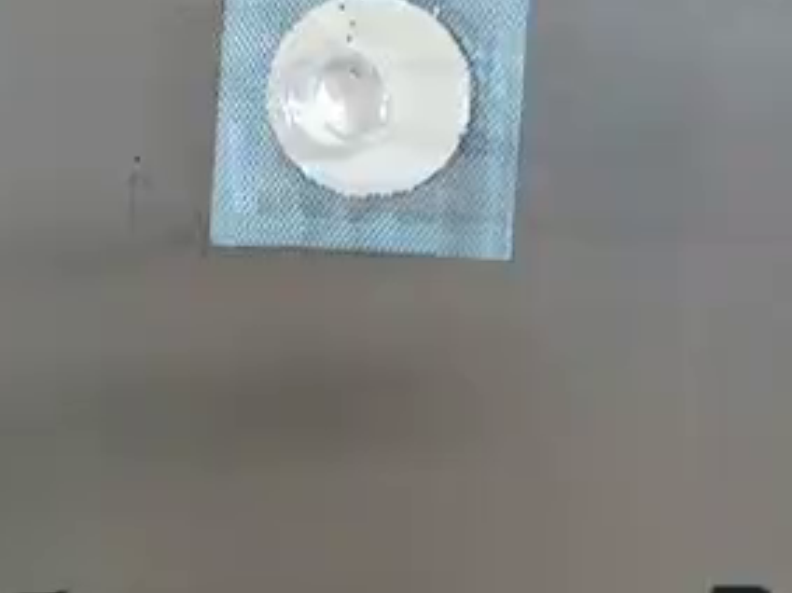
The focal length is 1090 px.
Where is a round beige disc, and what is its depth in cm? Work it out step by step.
Position in the image: (368, 88)
Endpoints: (270, 93), (468, 93)
Size in pixels = 468 - 270 = 198 px
Physical size ~ 8.0 cm
Depth = focal length * physical size / size in pixels = 1090 * 8.0 / 198 = 44.0 cm
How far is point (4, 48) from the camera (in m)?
0.576
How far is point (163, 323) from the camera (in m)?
0.589
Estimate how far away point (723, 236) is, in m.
0.572
